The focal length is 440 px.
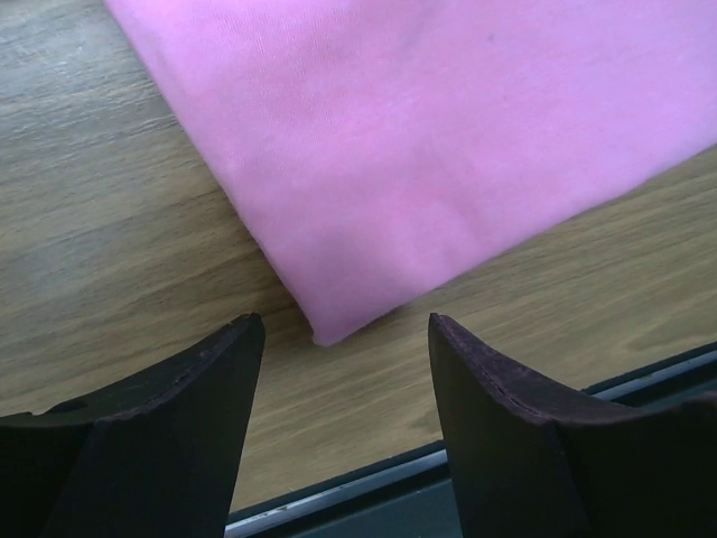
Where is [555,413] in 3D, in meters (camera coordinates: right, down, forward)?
(0.030, 0.021, 0.067)

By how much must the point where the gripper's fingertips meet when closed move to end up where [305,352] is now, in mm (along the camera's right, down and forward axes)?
(-15, 13, 16)

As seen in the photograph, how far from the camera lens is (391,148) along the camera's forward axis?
137 millimetres

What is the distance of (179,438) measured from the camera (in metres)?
0.09

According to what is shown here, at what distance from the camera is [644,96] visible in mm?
150

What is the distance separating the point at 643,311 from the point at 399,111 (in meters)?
0.15

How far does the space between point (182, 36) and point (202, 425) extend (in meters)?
0.10

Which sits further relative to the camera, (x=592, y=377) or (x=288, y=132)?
(x=592, y=377)

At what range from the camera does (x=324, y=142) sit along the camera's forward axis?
13.2cm

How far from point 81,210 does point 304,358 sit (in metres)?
0.09

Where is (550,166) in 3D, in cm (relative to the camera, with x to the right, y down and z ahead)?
(6.6, -3.8, 15.1)

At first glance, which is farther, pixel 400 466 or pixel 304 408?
pixel 400 466

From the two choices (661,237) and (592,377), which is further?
(592,377)

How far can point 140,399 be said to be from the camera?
0.259ft

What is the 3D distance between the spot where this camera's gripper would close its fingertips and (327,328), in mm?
9

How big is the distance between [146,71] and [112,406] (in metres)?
0.09

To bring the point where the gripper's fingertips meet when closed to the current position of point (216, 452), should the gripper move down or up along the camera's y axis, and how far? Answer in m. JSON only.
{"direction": "down", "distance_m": 0.027}

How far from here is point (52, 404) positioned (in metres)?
0.15

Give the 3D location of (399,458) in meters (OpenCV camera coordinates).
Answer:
(0.018, 0.086, 0.204)

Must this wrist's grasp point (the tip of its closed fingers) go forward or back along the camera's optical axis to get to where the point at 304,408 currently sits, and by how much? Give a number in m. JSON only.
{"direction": "forward", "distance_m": 0.028}

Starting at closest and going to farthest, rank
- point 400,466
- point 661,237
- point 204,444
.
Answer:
point 204,444 < point 661,237 < point 400,466

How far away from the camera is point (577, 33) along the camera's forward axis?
0.448ft

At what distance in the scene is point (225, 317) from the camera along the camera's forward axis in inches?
5.98

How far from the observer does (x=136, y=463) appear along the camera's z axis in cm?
6.9

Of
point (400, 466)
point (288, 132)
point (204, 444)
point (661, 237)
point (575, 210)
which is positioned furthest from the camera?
point (400, 466)

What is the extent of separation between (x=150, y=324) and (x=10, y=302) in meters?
0.04

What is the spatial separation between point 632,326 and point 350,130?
159 mm
